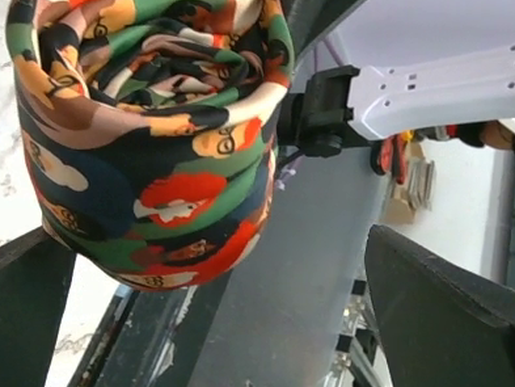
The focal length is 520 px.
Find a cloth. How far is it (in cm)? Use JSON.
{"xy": [152, 61], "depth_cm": 12.1}
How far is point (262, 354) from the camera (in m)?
0.671
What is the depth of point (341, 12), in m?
0.168
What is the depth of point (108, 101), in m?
0.105
